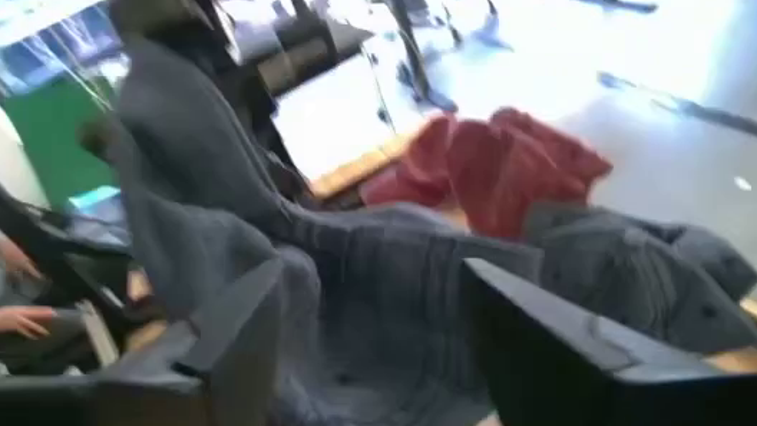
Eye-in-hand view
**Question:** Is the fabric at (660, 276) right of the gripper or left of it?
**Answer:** Pretty sure it's right.

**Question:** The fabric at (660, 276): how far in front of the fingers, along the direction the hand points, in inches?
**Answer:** About 9.3 in.

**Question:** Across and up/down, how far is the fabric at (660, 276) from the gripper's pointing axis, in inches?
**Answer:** You'd move 10.0 in right and 5.4 in down.

